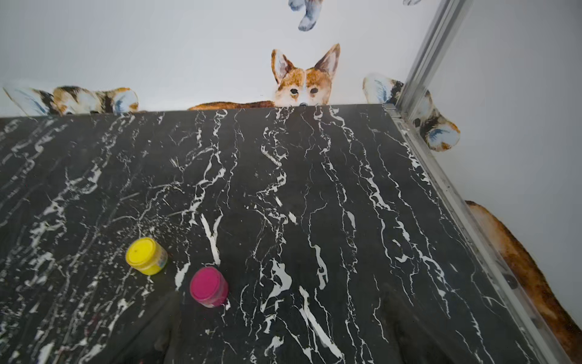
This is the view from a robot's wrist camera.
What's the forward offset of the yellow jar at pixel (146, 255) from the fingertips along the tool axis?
11.3 cm
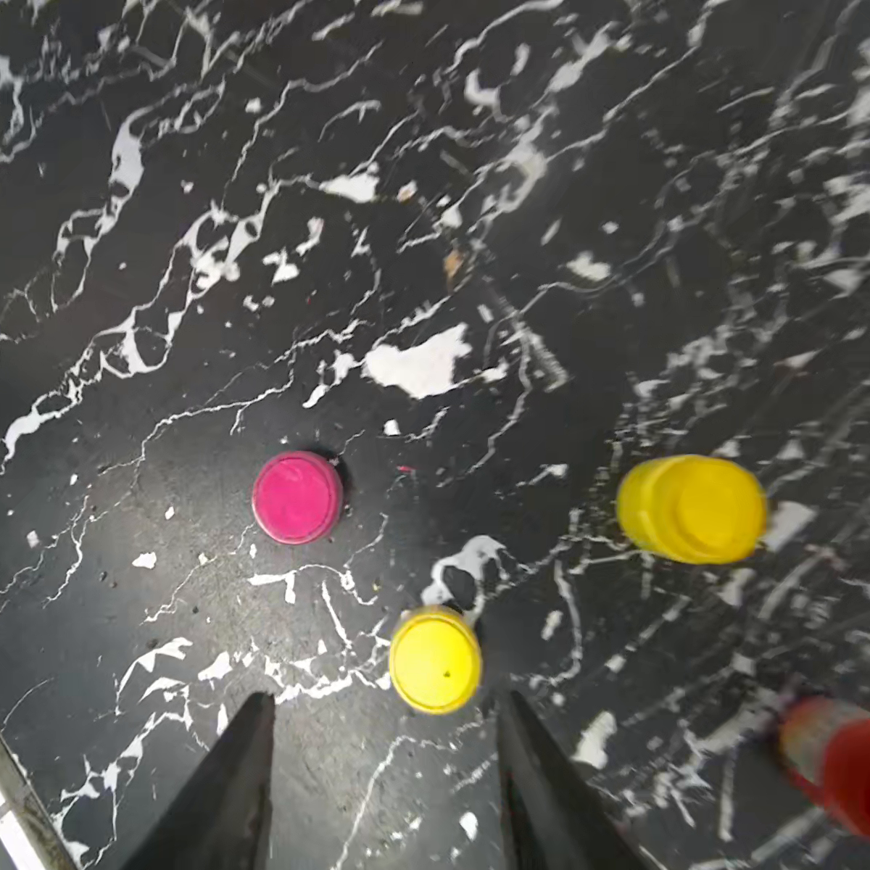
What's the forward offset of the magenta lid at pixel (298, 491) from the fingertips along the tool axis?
9.0 cm
